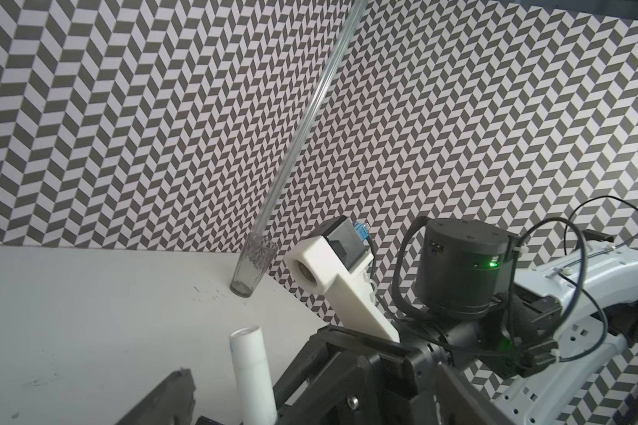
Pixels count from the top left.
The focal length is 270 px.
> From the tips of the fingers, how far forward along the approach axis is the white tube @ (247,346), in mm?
43 millimetres
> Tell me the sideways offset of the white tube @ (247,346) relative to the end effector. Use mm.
left by 31 millimetres
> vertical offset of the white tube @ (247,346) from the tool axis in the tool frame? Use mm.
down by 37 millimetres
